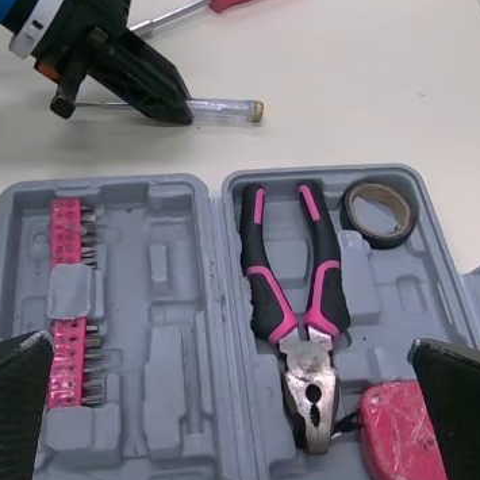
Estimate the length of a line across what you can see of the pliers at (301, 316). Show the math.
Physical size: about 5.0 cm
Opposite edges: (251, 324), (347, 310)
Size in the image = sqrt((347 - 251)^2 + (324 - 310)^2) = 97 px
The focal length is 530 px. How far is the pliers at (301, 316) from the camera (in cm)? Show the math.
Depth = focal length * physical size / size in the image = 530 * 5.0 / 97 = 27.3 cm
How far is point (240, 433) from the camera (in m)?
0.245
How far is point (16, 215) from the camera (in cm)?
29.2
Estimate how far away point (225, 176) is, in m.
0.333
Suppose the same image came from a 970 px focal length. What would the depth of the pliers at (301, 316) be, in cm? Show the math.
Depth = focal length * physical size / size in the image = 970 * 5.0 / 97 = 50.0 cm
